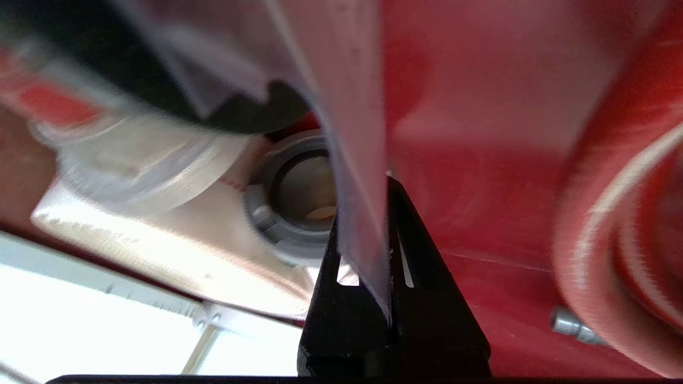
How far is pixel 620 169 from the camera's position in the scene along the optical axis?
10.0cm

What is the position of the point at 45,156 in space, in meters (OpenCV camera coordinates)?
(-0.228, -0.027, 0.267)

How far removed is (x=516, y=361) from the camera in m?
0.399

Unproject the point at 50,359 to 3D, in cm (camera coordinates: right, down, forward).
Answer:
(-44.8, 25.9, 53.4)

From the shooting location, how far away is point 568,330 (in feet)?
1.169

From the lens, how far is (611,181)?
0.341 feet

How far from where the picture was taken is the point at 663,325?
0.150 meters

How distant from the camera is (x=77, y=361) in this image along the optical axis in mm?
519

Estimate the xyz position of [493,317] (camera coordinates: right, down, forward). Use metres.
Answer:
(0.190, 0.156, 0.426)

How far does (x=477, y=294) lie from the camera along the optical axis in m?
0.443

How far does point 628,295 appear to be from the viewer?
146 mm

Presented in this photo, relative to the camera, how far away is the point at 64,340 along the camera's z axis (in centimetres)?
54.4
